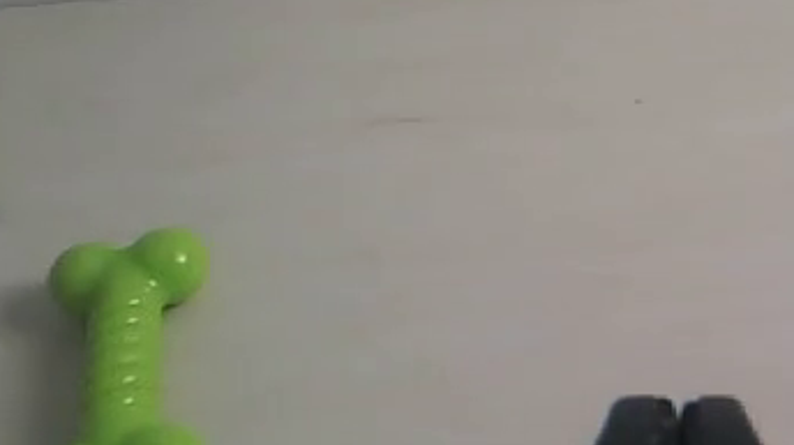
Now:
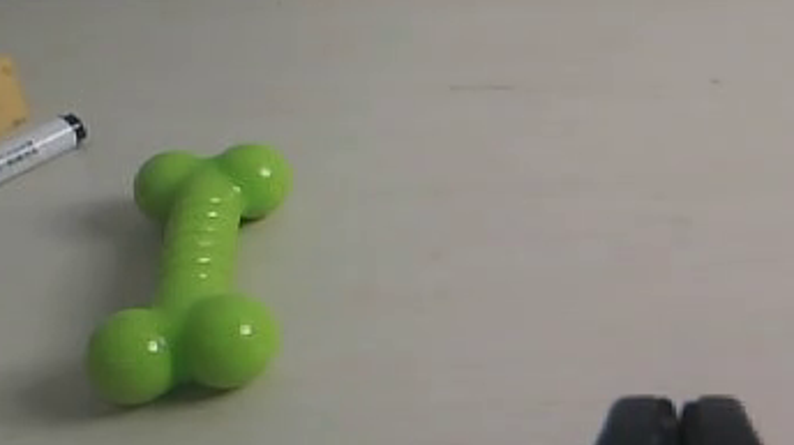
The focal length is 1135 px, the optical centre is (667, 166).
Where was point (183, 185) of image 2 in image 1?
[100, 284]
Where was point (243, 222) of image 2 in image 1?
[165, 311]
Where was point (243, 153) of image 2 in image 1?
[157, 239]
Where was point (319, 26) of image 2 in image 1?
[225, 46]
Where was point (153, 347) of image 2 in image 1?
out of view
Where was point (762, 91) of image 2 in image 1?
[685, 112]
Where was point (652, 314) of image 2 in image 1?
[583, 398]
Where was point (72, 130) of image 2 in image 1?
out of view
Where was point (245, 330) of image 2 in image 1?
out of view
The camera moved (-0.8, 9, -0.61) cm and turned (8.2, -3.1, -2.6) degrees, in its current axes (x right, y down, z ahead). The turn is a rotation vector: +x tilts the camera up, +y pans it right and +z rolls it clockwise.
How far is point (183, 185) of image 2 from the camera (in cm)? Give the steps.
In image 1: (100, 284)
Lens distortion: small
With the camera's turn undone = (100, 284) rotated by (-8.2, 3.1, 2.6) degrees = (154, 422)
Shift in y = 422 - 185 = 237 px
Pixels from centre = 422 - 166 = 256 px
Depth = (focal length * move down - pixels from centre * move ahead) / shift = (1135 * 9 - 256 * (-0.61)) / 237 = (10215 - (-156.16)) / 237 = 10371.16 / 237 = 43.8 cm
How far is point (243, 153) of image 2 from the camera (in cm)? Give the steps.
In image 1: (157, 239)
Lens distortion: small
With the camera's turn undone = (157, 239) rotated by (-8.2, 3.1, 2.6) degrees = (214, 379)
Shift in y = 379 - 153 = 226 px
Pixels from centre = 379 - 166 = 213 px
Depth = (focal length * move down - pixels from centre * move ahead) / shift = (1135 * 9 - 213 * (-0.61)) / 226 = (10215 - (-129.93)) / 226 = 10344.93 / 226 = 45.8 cm
